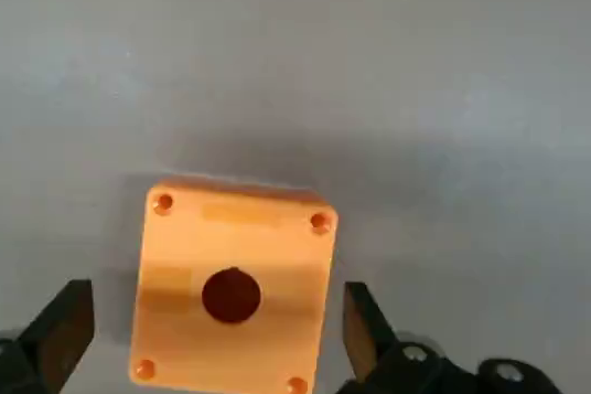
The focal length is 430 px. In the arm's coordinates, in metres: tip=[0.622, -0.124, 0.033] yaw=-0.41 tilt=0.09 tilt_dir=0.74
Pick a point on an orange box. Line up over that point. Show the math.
Orange box: pixel (237, 258)
Where the gripper would land: (221, 281)
Error right in the picture: about 0.006 m
Error up in the picture: about 0.010 m
Picture right, in the arm's axes = (cos(yaw), sin(yaw)) = (cos(-0.41), sin(-0.41)) = (0.917, -0.399)
Picture up, in the arm's axes = (-sin(yaw), cos(yaw)) = (0.399, 0.917)
Move = error right * picture right + error up * picture up = 0.006 * (0.917, -0.399) + 0.010 * (0.399, 0.917) = (0.009, 0.007) m
New position = tip + move = (0.622, -0.124) + (0.009, 0.007) = (0.631, -0.117) m
Length of the move = sqrt(0.009^2 + 0.007^2) = 0.011 m
Lined up already (within 0.02 m)? 0.011 < 0.02, so yes
